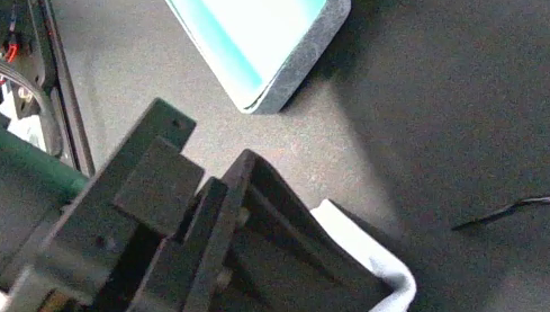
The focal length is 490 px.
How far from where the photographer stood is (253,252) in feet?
0.446

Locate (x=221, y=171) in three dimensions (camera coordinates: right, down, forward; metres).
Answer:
(-0.027, 0.008, 0.253)

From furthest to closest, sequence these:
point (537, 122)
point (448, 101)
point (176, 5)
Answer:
point (176, 5) > point (448, 101) > point (537, 122)

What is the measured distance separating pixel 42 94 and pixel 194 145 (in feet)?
0.663

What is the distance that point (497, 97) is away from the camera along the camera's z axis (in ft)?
0.506

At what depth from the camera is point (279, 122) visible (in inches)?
8.83

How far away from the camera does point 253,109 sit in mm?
210

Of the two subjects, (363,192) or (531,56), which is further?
(363,192)

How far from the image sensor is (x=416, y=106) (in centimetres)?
17.5

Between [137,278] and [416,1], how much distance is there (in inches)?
5.39

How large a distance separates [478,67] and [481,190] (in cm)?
4.2

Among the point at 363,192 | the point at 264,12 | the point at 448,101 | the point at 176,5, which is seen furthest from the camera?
the point at 176,5

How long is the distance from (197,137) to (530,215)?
0.176 m

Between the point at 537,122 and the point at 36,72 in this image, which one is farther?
the point at 36,72

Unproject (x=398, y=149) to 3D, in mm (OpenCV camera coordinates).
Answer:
(46, -2, 179)

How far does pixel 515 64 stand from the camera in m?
0.150

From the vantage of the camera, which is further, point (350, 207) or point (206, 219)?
point (350, 207)

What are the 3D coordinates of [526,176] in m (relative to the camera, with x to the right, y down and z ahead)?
(0.079, 0.006, 0.146)

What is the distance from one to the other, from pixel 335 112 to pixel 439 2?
0.058 meters

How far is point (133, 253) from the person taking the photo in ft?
0.342

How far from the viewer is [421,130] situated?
0.173m

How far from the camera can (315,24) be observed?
19.0cm

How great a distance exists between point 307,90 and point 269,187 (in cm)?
8.1
